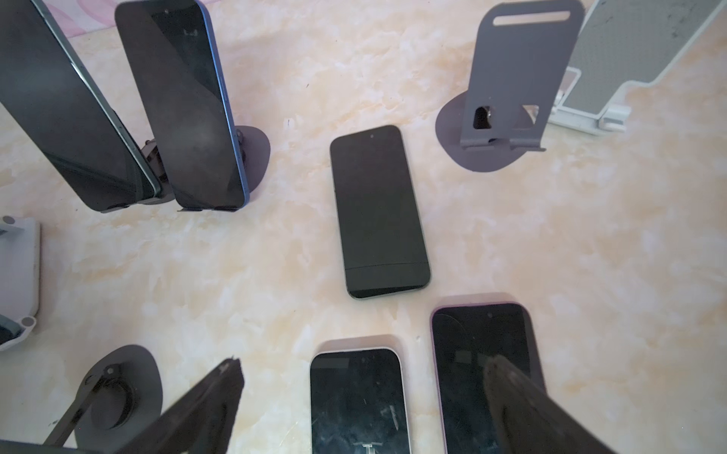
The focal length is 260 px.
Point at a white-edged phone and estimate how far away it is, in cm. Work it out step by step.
Location: (358, 401)
Edge pixels: (310, 399), (404, 396)
Size in pixels = √((404 − 310)² + (399 − 396)²) = 94 px
True size ≈ 6.9 cm
Depth = focal length × true size ÷ size in pixels = 260 × 6.9 ÷ 94 = 19.1 cm
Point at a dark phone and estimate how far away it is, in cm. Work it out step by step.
Location: (378, 212)
Edge pixels: (363, 130), (391, 293)
Size in pixels = √((391 − 363)² + (293 − 130)²) = 165 px
True size ≈ 14.5 cm
Depth = focal length × true size ÷ size in pixels = 260 × 14.5 ÷ 165 = 22.8 cm
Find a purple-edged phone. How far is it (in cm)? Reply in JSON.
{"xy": [468, 377], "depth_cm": 17.9}
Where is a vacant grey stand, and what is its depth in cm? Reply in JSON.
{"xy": [511, 78], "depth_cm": 17.1}
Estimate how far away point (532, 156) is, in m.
0.227
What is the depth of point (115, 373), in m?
0.220
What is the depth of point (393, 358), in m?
0.189
